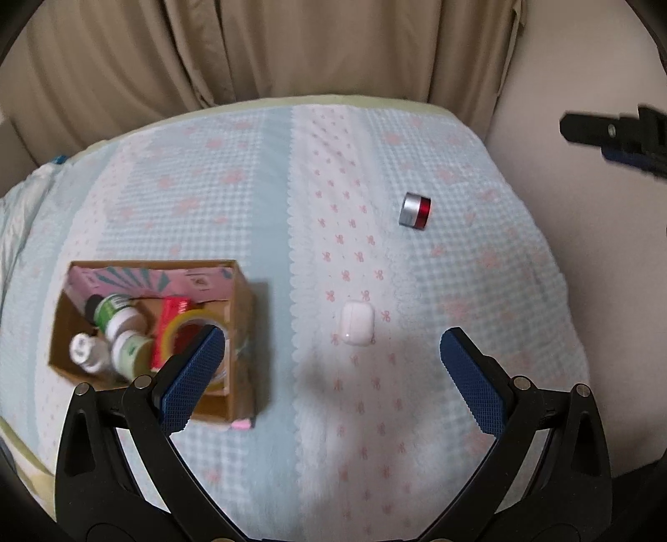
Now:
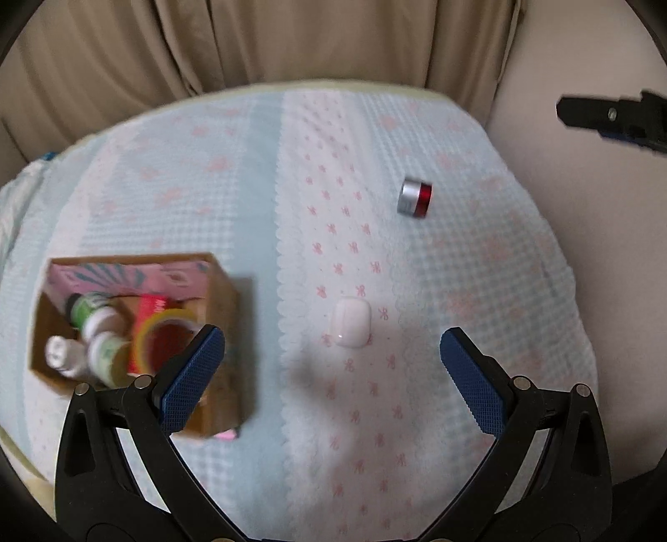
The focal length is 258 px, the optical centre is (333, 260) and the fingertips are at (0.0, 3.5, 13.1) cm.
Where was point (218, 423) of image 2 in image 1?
[240, 410]
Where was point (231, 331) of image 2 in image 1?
[250, 330]
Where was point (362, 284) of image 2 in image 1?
[366, 290]
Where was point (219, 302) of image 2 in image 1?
[241, 304]
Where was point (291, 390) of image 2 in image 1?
[302, 383]
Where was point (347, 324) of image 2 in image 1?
[353, 324]
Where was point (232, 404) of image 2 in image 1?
[249, 396]
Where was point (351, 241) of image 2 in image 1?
[357, 251]
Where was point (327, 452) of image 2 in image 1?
[334, 440]
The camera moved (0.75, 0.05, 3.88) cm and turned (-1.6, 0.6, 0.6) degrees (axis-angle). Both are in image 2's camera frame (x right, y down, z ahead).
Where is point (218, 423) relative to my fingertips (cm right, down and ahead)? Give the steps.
Same point in image 1: (240, 410)
Lens distortion: too large to triangulate
Estimated depth ≈ 18.2 cm
Right of the camera ≈ -10.4 cm
Down from the camera ≈ 14.9 cm
From the fingertips = (right, down, depth) − fingertips = (-10.4, 14.9, 18.2) − (0.0, 3.5, 13.1) = (-10.4, 11.4, 5.1) cm
Between the fingers? no
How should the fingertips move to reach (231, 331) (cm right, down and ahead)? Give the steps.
Same point in image 1: (250, 330)
Lens distortion: too large to triangulate
Estimated depth ≈ 28.6 cm
Right of the camera ≈ -12.2 cm
Down from the camera ≈ 8.6 cm
From the fingertips = (right, down, depth) − fingertips = (-12.2, 8.6, 28.6) − (0.0, 3.5, 13.1) = (-12.2, 5.1, 15.5) cm
Between the fingers? no
